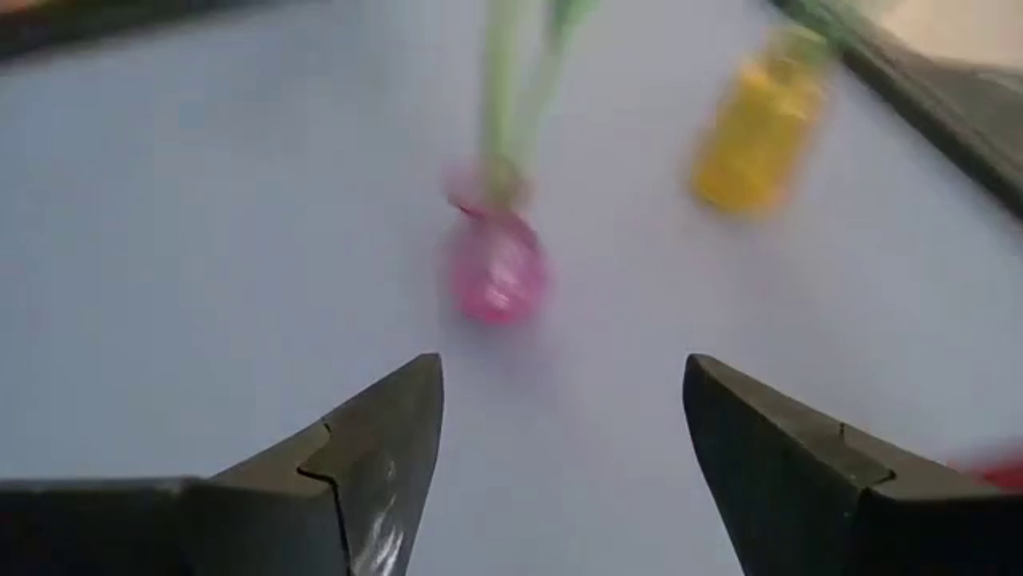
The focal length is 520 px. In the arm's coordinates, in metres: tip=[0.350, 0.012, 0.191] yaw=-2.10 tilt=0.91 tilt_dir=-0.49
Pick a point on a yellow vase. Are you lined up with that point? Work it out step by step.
Yellow vase: pixel (752, 151)
Spot straight below the gripper: (557, 518)
Offset right in the image ~ 0.132 m
Offset up in the image ~ 0.208 m
Image right, in the arm's axes = (cos(yaw), sin(yaw)) = (cos(-2.10), sin(-2.10)) = (-0.505, -0.863)
Image up, in the arm's axes = (-sin(yaw), cos(yaw)) = (0.863, -0.505)
Move = offset right * image right + offset up * image up = 0.132 * (-0.505, -0.863) + 0.208 * (0.863, -0.505) = (0.113, -0.219) m
Goal = tip + move = (0.350, 0.012) + (0.113, -0.219) = (0.463, -0.207) m
Length of the move = sqrt(0.113**2 + (-0.219)**2) = 0.246 m
Lined up (within 0.02 m)? 0.246 >= 0.02, so no
